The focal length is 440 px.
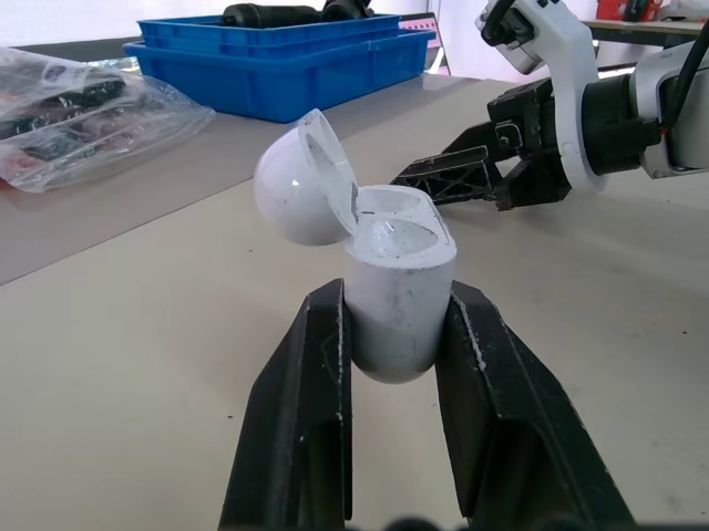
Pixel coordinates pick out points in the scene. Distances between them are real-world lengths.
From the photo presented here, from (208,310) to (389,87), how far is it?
480 millimetres

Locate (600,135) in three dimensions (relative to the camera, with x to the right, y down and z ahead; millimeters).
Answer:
(117, -62, 206)

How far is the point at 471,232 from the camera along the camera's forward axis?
0.24m

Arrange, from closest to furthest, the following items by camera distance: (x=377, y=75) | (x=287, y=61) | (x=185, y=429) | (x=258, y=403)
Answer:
1. (x=258, y=403)
2. (x=185, y=429)
3. (x=287, y=61)
4. (x=377, y=75)

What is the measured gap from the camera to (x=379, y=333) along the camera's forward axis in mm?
77

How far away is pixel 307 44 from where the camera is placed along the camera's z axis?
424 millimetres

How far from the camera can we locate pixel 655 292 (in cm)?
19.6

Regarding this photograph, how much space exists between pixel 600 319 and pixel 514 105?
4.58 inches

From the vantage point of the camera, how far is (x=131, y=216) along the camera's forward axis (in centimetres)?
25.2

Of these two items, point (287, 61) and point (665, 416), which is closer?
point (665, 416)

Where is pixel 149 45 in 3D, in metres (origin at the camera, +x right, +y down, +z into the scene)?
(-0.221, -0.234, 0.461)

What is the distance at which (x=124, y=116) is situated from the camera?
0.34m

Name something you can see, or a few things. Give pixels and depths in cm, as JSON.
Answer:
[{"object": "earbud case", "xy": [396, 282], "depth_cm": 7.1}]

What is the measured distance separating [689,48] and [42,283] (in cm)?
30.5

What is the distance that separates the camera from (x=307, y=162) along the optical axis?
0.215 feet

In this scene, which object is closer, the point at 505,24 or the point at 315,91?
the point at 505,24

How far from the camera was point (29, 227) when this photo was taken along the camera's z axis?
239 millimetres

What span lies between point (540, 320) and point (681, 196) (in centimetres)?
18.5
